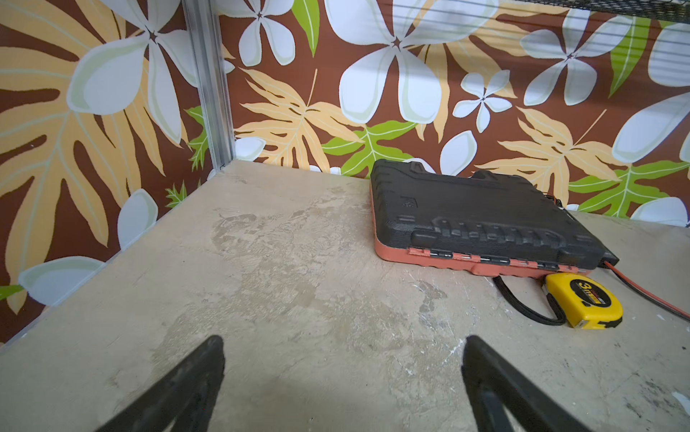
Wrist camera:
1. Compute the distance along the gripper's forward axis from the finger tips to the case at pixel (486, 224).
Close to 18.6 centimeters.
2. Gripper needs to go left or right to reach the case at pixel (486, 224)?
Looks like right.
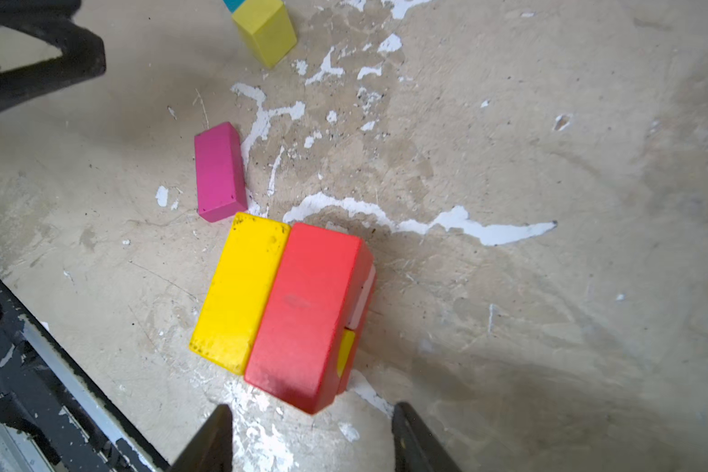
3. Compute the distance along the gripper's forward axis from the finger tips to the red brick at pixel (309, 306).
Close to 2.7 centimeters.
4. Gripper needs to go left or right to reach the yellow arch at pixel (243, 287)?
Looks like left.
